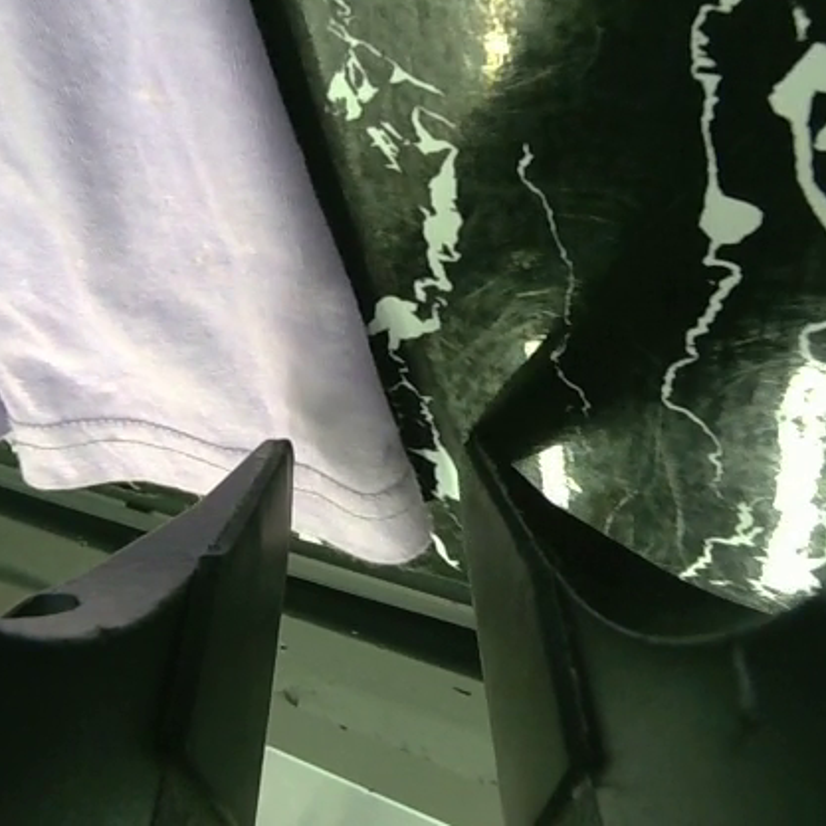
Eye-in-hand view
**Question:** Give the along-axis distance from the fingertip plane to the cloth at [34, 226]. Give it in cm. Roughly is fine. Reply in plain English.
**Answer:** To be level with the cloth at [34, 226], the gripper must still advance 4 cm.

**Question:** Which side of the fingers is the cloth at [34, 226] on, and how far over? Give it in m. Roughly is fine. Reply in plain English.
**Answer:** The side offset from the fingertips to the cloth at [34, 226] works out to 0.07 m left.

